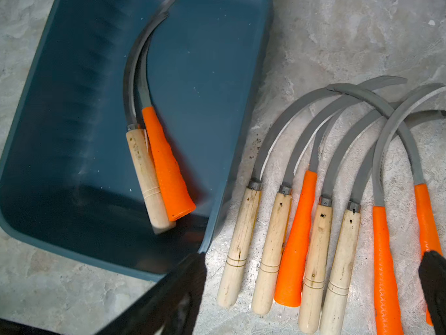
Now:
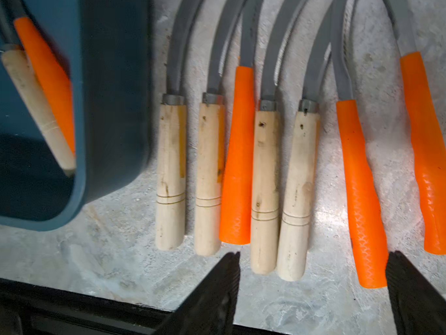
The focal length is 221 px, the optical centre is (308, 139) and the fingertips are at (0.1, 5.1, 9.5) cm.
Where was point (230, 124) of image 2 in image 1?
[295, 210]
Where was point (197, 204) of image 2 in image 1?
[262, 269]
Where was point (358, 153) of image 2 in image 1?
[385, 244]
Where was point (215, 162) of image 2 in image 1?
[282, 237]
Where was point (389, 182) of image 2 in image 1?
[402, 267]
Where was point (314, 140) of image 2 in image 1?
[357, 232]
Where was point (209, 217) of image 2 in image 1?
[271, 281]
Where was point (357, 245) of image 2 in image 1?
[380, 314]
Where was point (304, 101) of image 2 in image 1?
[352, 203]
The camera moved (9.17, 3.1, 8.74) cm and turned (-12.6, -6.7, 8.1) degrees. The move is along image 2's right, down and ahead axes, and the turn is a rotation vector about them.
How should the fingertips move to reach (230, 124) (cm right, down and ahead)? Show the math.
Match in image 1: (295, 210)
Lens distortion: small
Without the rotation = (295, 210) rotated by (12.6, 6.7, -8.1) degrees = (327, 159)
Parallax in x = 327 − 230 = 97 px
Pixels from centre = 327 − 308 = 19 px
Depth = (focal length × move right − pixels from centre × move ahead) ÷ parallax = (221 × 9.17 − 19 × 8.74) ÷ 97 = (2026.57 − 166.06) ÷ 97 = 1860.51 ÷ 97 = 19.2 cm
Right of the camera = (x − centre x) × depth ÷ focal length = (230 − 308) × 19.2 ÷ 221 = -6.8 cm
Down from the camera = (y − centre y) × depth ÷ focal length = (124 − 139) × 19.2 ÷ 221 = -1.3 cm
Offset = (right, down, depth) − fingertips = (-6.8, -1.3, 19.2) − (0.1, 5.1, 9.5) = (-6.9, -6.4, 9.7) cm
Between the fingers? no
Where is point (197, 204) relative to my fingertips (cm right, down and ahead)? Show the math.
Match in image 1: (262, 269)
Lens distortion: small
Without the rotation = (262, 269) rotated by (12.6, 6.7, -8.1) degrees = (305, 212)
Parallax in x = 305 − 197 = 108 px
Pixels from centre = 305 − 308 = -3 px
Depth = (focal length × move right − pixels from centre × move ahead) ÷ parallax = (221 × 9.17 − (-3) × 8.74) ÷ 108 = (2026.57 − (-26.22)) ÷ 108 = 2052.79 ÷ 108 = 19.0 cm
Right of the camera ≈ -9.6 cm
Down from the camera ≈ 5.3 cm
Offset = (right, down, depth) − fingertips = (-9.6, 5.3, 19.0) − (0.1, 5.1, 9.5) = (-9.7, 0.2, 9.5) cm
Between the fingers? no
